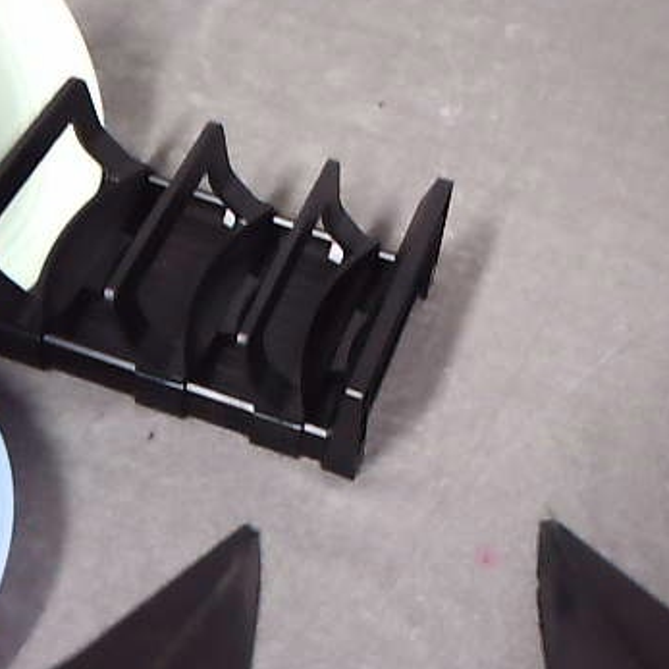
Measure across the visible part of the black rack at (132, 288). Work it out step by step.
Actual size: about 12.1 cm
Opposite edges: (139, 400), (227, 153)
Size in the image = sqrt((227 - 139)^2 + (400 - 153)^2) = 262 px
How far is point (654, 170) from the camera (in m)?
0.502
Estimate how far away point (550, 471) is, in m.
0.401
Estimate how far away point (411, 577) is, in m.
0.370
